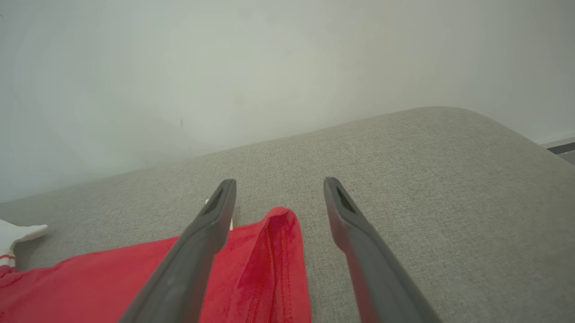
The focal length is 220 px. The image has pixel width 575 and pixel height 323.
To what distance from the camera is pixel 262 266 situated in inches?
6.33

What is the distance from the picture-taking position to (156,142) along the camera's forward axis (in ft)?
1.548

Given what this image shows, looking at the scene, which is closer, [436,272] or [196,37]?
[436,272]

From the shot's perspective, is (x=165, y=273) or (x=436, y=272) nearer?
(x=165, y=273)

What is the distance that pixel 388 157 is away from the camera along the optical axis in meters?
0.249

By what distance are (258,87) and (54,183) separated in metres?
0.547

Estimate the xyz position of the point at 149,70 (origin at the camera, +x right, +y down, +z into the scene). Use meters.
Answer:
(-0.250, -0.198, 0.388)

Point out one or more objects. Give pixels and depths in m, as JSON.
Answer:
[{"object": "pale wall", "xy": [269, 67], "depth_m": 0.404}]

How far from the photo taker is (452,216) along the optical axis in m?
0.177

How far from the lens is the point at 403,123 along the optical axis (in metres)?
0.313

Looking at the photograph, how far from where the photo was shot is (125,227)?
9.14 inches

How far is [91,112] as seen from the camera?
42.0cm

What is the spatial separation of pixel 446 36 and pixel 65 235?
0.655 metres

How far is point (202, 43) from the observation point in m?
0.371

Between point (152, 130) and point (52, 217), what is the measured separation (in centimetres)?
23.7

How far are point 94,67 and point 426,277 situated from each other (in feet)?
1.842

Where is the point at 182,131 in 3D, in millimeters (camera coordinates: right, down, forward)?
(-224, -103, 462)
